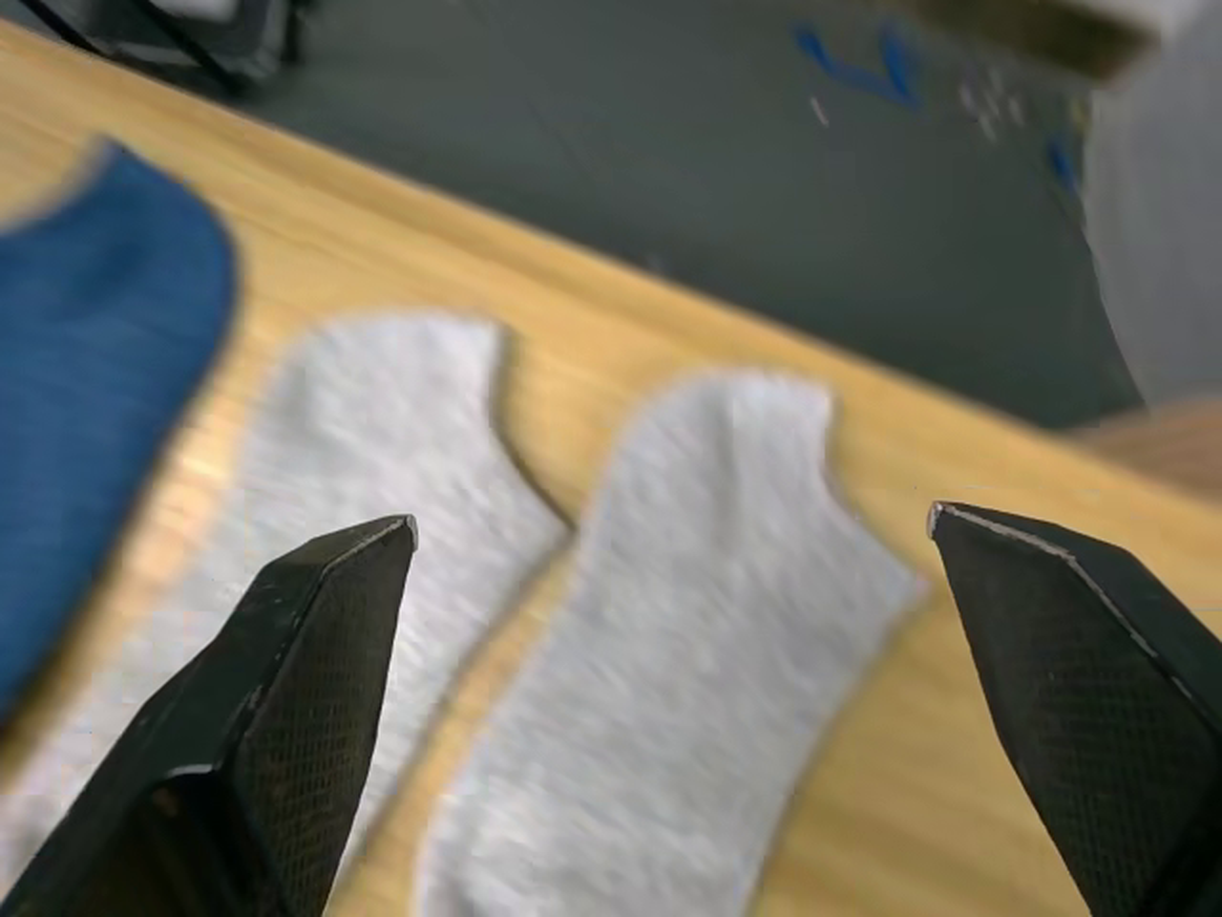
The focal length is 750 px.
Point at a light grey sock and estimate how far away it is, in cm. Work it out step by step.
Position in the image: (625, 782)
Edge pixels: (555, 619), (811, 748)
Size in pixels = sqrt((811 - 555)**2 + (748 - 619)**2) = 287 px
Actual size ~ 7.9 cm
Distance = focal length * actual size / size in pixels = 750 * 7.9 / 287 = 20.6 cm
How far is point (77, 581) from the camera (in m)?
0.20
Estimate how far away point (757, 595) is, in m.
0.21
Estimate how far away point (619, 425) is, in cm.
22.5
